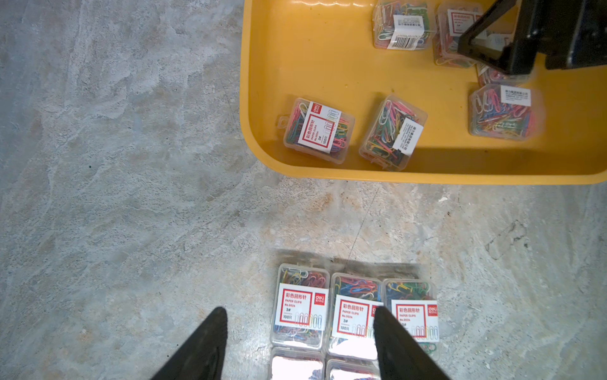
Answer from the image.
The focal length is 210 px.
From the wrist cam's point of view, where is the yellow plastic tray at column 310, row 56 relative to the gripper's aim, horizontally and vertically?
Answer:
right 0.6 in / up 4.4 in
How far must you still advance to be level with the yellow plastic tray at column 310, row 56?
Answer:
9.9 in
